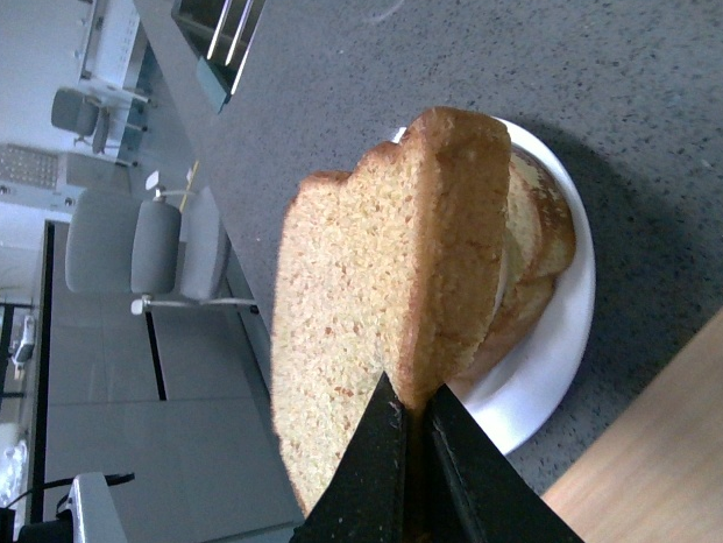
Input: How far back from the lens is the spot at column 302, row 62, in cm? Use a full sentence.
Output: The spot at column 302, row 62 has a depth from the camera of 50.2 cm.
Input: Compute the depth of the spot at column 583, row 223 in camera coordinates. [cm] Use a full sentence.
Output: The distance between the lens and the spot at column 583, row 223 is 19.1 cm.
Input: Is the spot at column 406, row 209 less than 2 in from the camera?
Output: No
